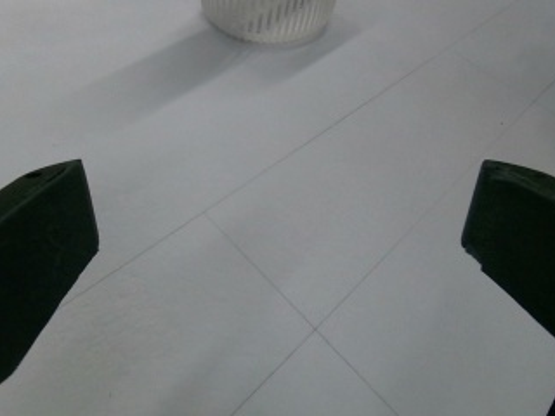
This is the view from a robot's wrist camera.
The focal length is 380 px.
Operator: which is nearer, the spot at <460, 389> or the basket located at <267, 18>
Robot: The spot at <460, 389> is in front.
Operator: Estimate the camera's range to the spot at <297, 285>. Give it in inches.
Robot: The camera is 8.3 in from the spot at <297, 285>.
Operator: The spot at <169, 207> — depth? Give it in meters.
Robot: 0.223 m or so.
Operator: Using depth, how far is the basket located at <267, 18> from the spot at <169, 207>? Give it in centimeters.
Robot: Around 18.2 cm.
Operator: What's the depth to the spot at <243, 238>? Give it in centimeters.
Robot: The depth is 22.2 cm.
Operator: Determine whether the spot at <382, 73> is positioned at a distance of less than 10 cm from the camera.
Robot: No.
